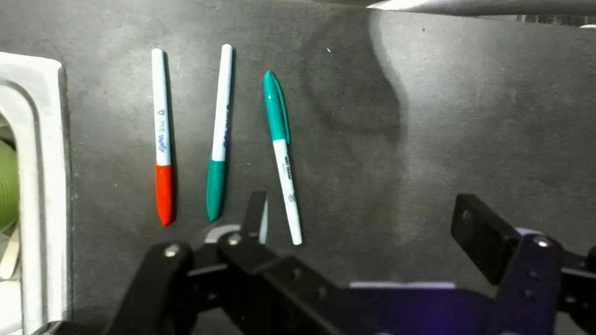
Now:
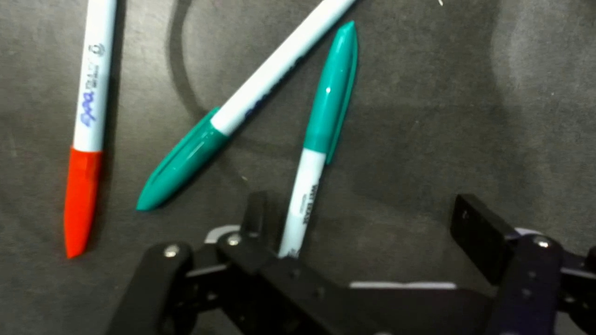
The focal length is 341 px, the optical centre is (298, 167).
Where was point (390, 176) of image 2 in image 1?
[326, 146]
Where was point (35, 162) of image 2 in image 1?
[137, 178]
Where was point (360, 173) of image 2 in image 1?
[309, 147]
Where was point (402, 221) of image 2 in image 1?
[339, 170]
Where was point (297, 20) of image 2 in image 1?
[258, 75]
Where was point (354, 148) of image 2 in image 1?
[303, 135]
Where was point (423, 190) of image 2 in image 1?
[346, 150]
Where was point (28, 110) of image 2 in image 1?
[130, 151]
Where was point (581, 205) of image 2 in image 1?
[436, 140]
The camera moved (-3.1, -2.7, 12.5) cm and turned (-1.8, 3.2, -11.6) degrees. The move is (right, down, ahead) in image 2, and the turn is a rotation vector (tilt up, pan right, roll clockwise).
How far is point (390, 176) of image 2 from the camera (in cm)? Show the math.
In image 1: (326, 146)
Lens distortion: small
Without the rotation = (326, 146) rotated by (1.8, -3.2, 11.6) degrees = (312, 140)
Disparity in x = 312 - 390 = -78 px
Pixels from centre = 312 - 298 = 14 px
Depth = (focal length · move right - pixels from centre · move ahead) / disparity = (341 · (-3.1) - 14 · 12.5) / (-78) = (-1057.1 - 175) / (-78) = -1232.1 / (-78) = 15.8 cm
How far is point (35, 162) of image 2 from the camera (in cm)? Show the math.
In image 1: (137, 178)
Lens distortion: small
Without the rotation = (137, 178) rotated by (1.8, -3.2, 11.6) degrees = (115, 132)
Disparity in x = 115 - 35 = 80 px
Pixels from centre = 115 - 298 = -183 px
Depth = (focal length · move right - pixels from centre · move ahead) / disparity = (341 · (-3.1) - (-183) · 12.5) / 80 = (-1057.1 - (-2287.5)) / 80 = 1230.4 / 80 = 15.4 cm
